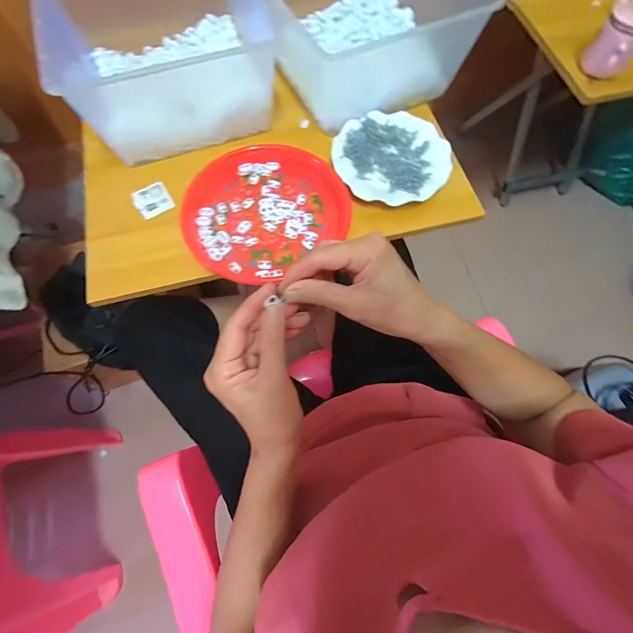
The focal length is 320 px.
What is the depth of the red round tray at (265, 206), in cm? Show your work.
Edges: (180, 215), (352, 215)
Real size ≈ 26.5 cm
Size in pixels = 352 - 180 = 172 px
Depth = focal length × real size / size in pixels = 320 × 26.5 / 172 = 49.3 cm
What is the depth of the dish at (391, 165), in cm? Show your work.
Edges: (330, 156), (451, 156)
Real size ≈ 19.8 cm
Size in pixels = 451 - 330 = 121 px
Depth = focal length × real size / size in pixels = 320 × 19.8 / 121 = 52.4 cm
